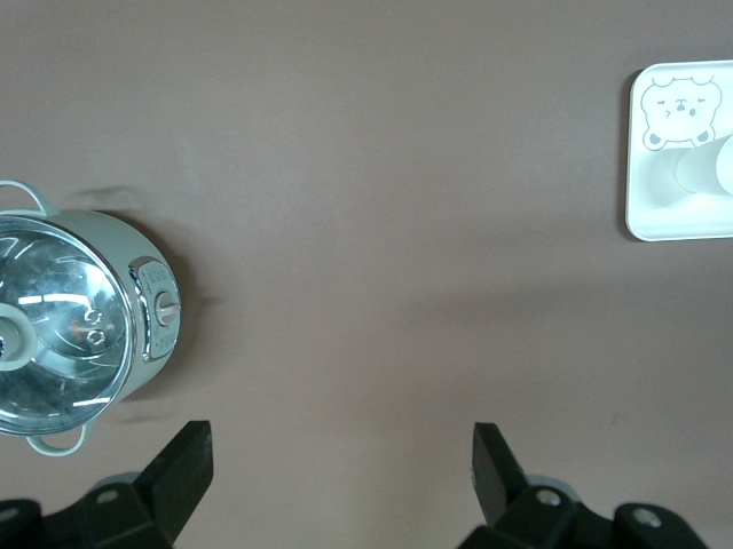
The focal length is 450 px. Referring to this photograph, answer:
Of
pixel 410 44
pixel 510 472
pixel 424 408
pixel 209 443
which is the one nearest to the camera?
pixel 510 472

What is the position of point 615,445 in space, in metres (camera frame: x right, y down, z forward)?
(0.354, 0.240, 0.635)

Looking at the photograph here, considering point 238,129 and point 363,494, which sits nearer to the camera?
point 238,129

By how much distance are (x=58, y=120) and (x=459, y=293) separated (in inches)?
22.36

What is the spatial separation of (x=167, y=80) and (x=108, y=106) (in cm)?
8.5

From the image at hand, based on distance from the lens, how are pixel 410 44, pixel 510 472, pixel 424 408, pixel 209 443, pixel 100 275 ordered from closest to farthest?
pixel 510 472, pixel 209 443, pixel 100 275, pixel 410 44, pixel 424 408

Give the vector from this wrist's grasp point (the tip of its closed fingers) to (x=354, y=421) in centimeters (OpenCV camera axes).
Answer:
(-1.2, 13.9, 46.4)

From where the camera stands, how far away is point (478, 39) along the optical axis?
553 mm

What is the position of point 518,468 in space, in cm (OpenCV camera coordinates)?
(4.0, 5.1, 12.0)

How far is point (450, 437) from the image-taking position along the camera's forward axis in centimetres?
63.2

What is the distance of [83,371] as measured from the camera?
52.7cm

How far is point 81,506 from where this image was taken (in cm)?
10.2

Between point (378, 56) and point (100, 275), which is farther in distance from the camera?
point (378, 56)

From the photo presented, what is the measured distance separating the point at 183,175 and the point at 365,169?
0.24m

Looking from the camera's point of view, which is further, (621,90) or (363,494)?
(363,494)

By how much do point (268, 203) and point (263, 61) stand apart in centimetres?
17.7

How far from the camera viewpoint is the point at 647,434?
0.63 m

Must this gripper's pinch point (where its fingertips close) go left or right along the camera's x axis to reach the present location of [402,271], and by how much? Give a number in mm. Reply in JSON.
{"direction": "right", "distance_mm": 54}

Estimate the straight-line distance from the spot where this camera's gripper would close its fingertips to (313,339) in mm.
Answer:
451

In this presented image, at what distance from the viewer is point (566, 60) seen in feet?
1.83

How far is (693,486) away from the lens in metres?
0.65

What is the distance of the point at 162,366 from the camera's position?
1.836 ft

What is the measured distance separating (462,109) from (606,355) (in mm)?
390

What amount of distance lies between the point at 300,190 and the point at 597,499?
616mm

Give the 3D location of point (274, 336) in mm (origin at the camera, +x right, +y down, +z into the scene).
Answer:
(-132, 79, 610)

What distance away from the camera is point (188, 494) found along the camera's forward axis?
13.4cm

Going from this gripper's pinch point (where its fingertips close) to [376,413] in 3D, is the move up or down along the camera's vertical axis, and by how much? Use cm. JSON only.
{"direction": "down", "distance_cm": 12.7}
